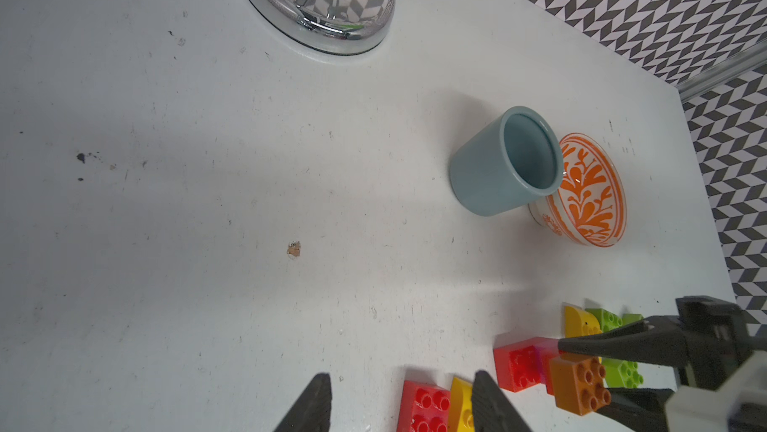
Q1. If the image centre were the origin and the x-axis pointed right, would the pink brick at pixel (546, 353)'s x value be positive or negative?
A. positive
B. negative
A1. A. positive

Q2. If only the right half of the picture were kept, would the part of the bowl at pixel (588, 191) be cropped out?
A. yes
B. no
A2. B. no

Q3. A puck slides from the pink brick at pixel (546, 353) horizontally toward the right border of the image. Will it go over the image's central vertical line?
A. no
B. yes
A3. A. no

